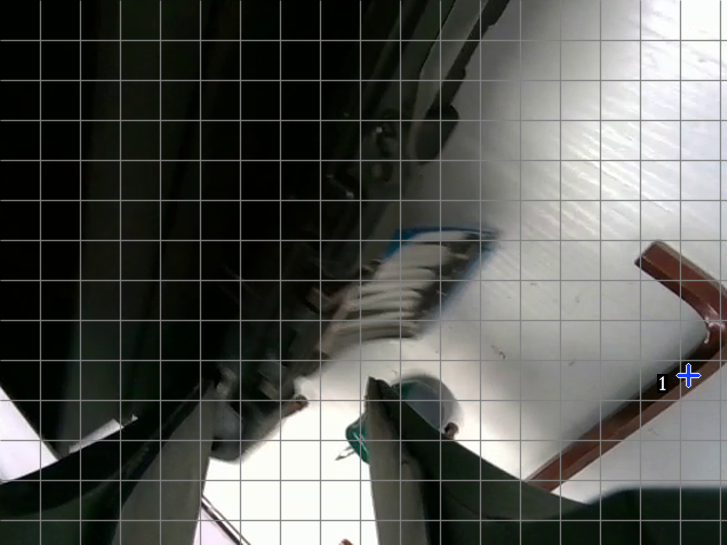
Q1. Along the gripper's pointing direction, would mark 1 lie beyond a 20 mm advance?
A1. yes

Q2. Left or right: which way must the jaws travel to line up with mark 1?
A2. I'm going with right.

